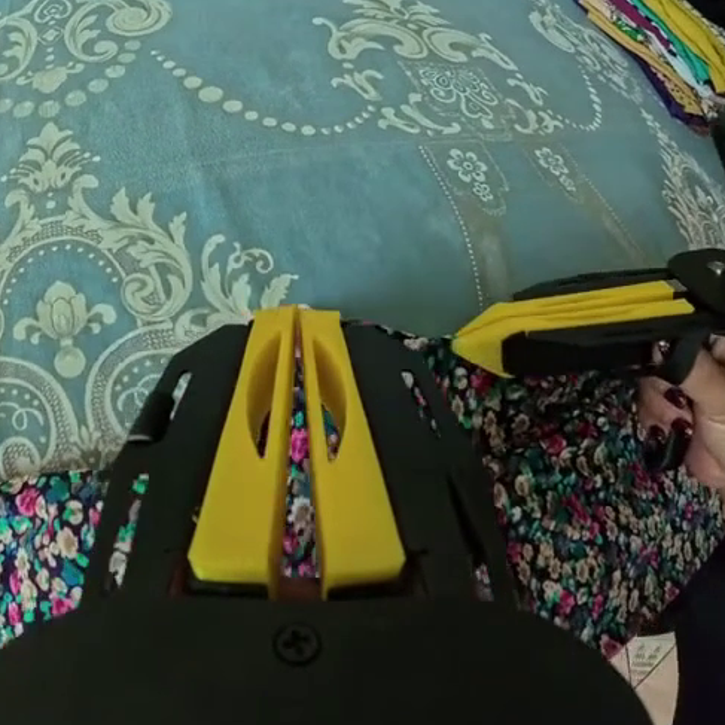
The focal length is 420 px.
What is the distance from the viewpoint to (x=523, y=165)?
422 mm

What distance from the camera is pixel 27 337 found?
22.9cm

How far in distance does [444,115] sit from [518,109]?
0.433ft

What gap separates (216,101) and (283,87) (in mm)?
71

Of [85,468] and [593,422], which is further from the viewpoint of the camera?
[593,422]

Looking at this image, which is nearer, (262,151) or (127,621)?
(127,621)

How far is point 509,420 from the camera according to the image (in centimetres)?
30.1

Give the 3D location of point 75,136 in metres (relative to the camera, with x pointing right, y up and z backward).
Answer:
(-0.247, 0.198, -0.276)

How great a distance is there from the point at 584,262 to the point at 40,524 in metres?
0.506

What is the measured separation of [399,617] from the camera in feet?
0.179

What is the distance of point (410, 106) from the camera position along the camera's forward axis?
0.397 meters

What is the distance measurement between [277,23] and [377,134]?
0.204 meters

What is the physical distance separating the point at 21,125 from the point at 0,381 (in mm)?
248

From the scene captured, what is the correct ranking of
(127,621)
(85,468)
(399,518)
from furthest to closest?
(85,468) > (399,518) > (127,621)

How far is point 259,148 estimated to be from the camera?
1.071ft

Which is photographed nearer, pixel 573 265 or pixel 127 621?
pixel 127 621

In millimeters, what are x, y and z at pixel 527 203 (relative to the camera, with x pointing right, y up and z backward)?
(176, 161, -404)

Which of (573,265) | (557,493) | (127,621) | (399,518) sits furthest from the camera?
(573,265)

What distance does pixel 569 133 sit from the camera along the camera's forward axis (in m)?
0.477

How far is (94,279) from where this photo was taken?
25.6cm

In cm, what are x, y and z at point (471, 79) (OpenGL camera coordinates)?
(14.9, 34.9, -45.0)

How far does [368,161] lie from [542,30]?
0.566m

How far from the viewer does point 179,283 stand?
0.275 metres
